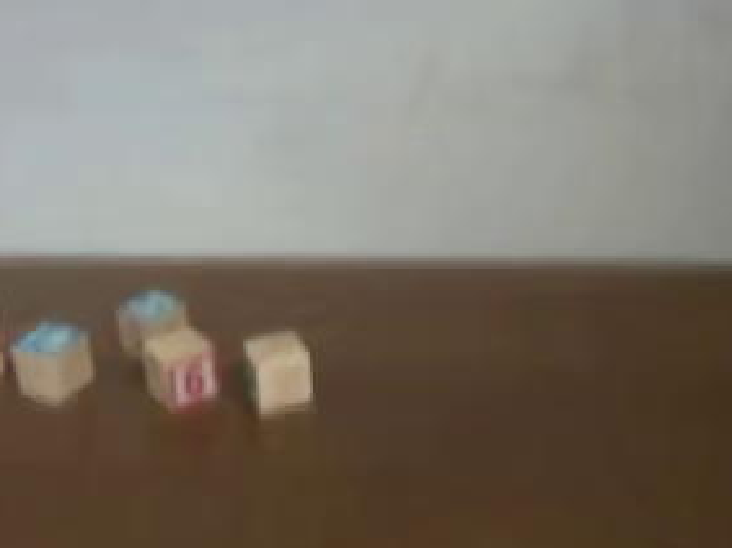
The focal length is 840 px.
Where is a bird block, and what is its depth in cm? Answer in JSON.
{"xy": [179, 358], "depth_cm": 44.9}
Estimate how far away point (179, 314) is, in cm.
50.2
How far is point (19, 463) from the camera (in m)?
0.42
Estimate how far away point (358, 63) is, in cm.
57.2
